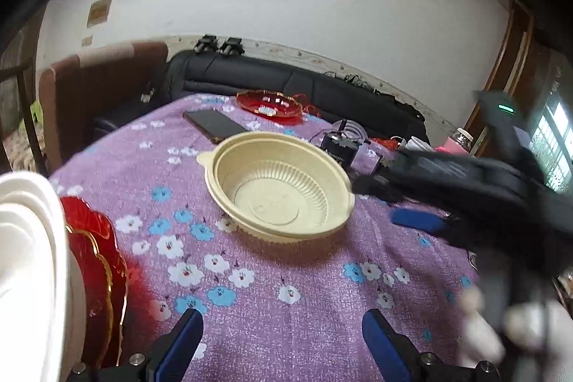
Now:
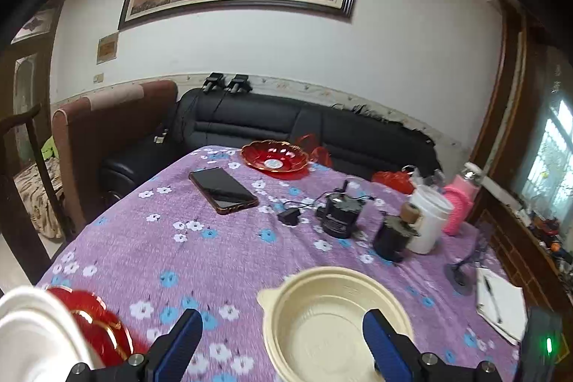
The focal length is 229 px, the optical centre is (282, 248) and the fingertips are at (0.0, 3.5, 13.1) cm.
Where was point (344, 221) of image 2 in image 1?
[341, 157]
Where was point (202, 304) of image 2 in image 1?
[197, 216]
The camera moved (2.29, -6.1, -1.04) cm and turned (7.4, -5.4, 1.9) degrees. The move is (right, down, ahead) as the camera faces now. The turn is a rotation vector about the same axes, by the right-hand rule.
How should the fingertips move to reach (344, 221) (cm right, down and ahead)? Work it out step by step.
Match in image 1: (341, 157)
Lens distortion: too large to triangulate
Estimated depth ≈ 34.9 cm
Right of the camera ≈ 9.6 cm
Down from the camera ≈ -4.2 cm
From the fingertips = (right, down, depth) − fingertips = (9.6, -4.2, 34.9) − (0.0, 3.5, 13.1) = (9.6, -7.7, 21.8) cm
Is that point where the fingertips would close? no
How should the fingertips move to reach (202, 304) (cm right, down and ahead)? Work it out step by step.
Match in image 1: (197, 216)
Lens distortion: too large to triangulate
Estimated depth ≈ 22.9 cm
Right of the camera ≈ -8.7 cm
Down from the camera ≈ 6.1 cm
From the fingertips = (right, down, depth) − fingertips = (-8.7, 6.1, 22.9) − (0.0, 3.5, 13.1) = (-8.7, 2.6, 9.8) cm
Is that point where the fingertips would close? no
